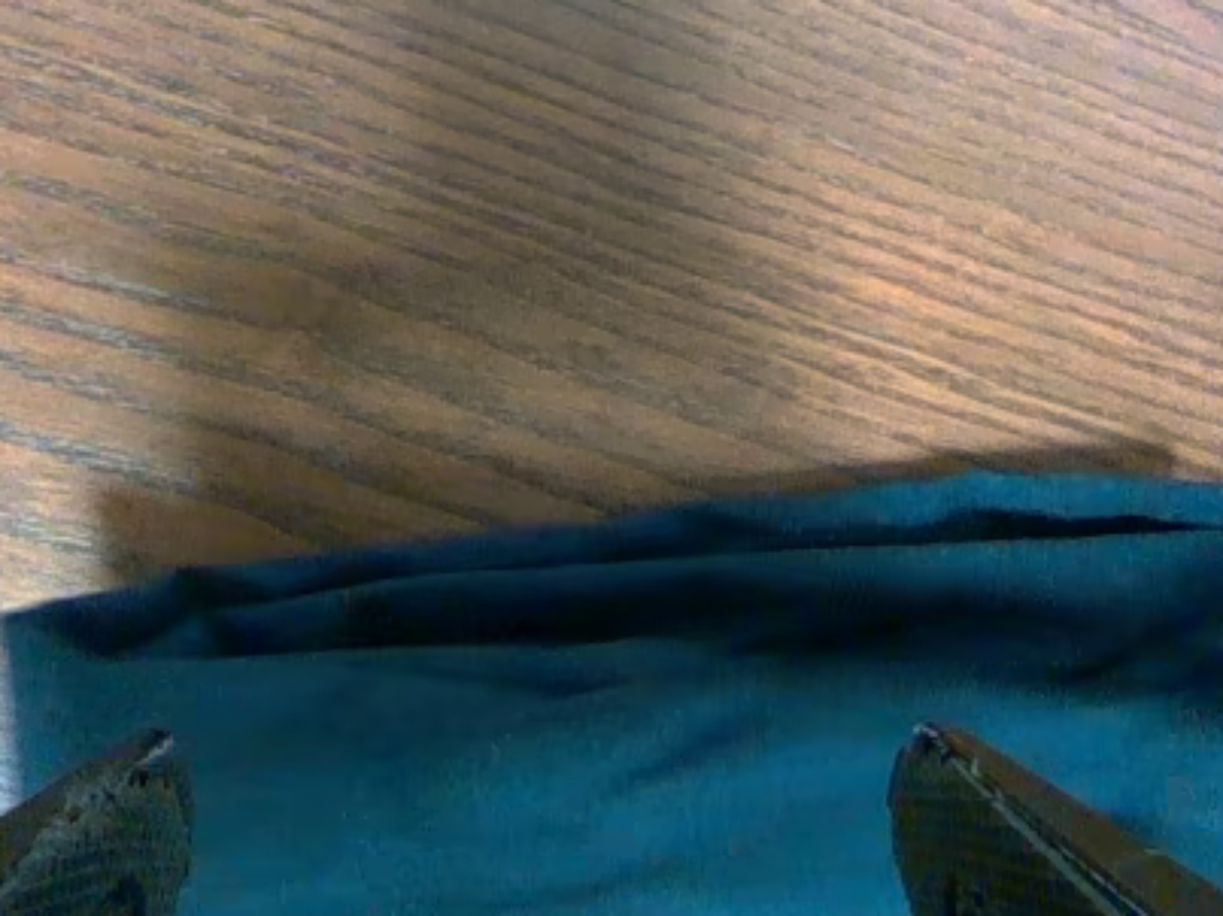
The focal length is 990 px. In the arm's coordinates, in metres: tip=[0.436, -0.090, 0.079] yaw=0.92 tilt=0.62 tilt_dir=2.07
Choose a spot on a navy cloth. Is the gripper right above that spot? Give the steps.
Navy cloth: pixel (541, 732)
Spot straight below the gripper: (406, 668)
Offset right in the image ≈ 0.024 m
Offset up in the image ≈ -0.012 m
Image right, in the arm's axes = (cos(yaw), sin(yaw)) = (cos(0.92), sin(0.92)) = (0.606, 0.796)
Image up, in the arm's axes = (-sin(yaw), cos(yaw)) = (-0.796, 0.606)
Move = offset right × image right + offset up × image up = 0.024 × (0.606, 0.796) + (-0.012) × (-0.796, 0.606) = (0.024, 0.012) m
New position = tip + move = (0.436, -0.090) + (0.024, 0.012) = (0.460, -0.078) m
Length of the move = √(0.024² + 0.012²) = 0.027 m
Lined up (within 0.02 m)? 0.027 ≥ 0.02, so no
